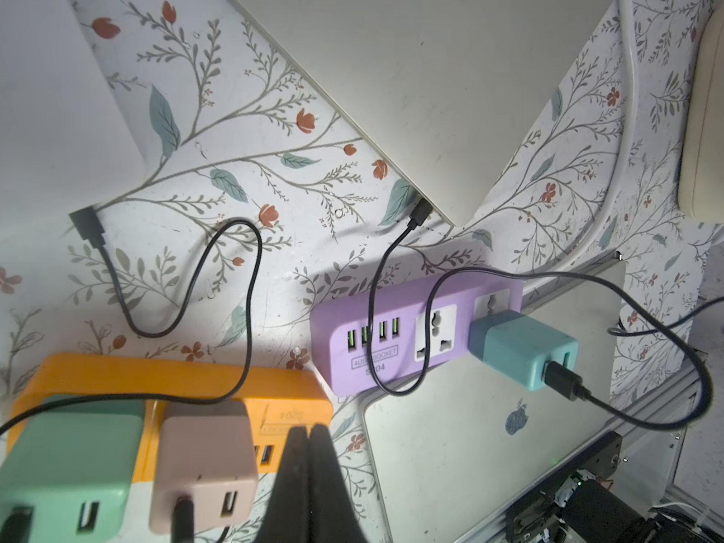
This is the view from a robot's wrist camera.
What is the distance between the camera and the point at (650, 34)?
about 264 mm
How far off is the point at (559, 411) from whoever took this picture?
about 355 mm
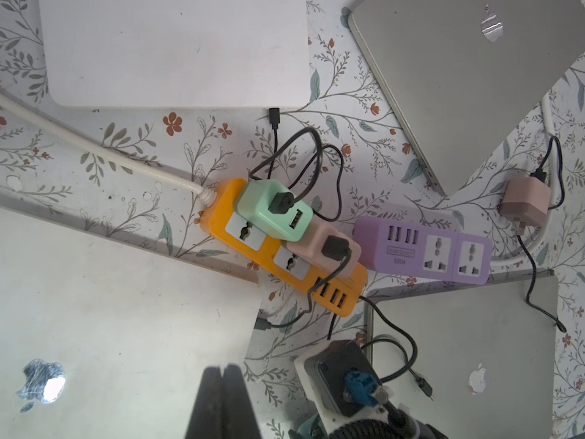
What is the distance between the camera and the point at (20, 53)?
about 160 mm
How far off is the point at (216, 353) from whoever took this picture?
about 227 mm
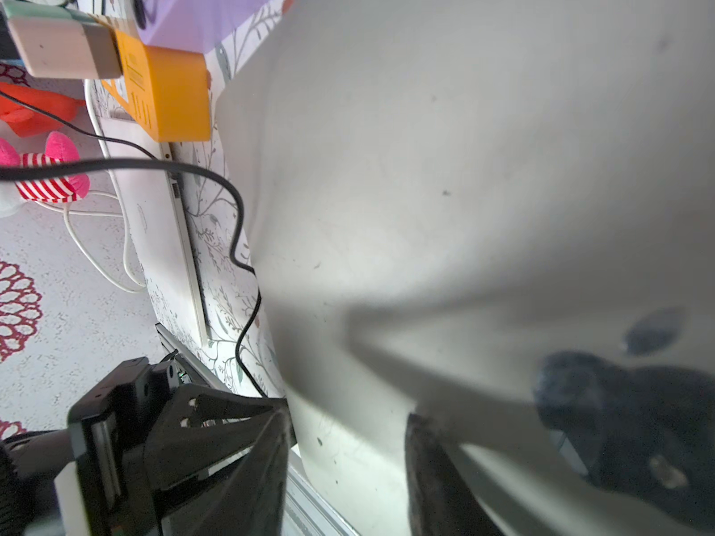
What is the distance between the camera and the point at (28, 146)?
about 476 mm
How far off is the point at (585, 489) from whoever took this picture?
about 68 mm
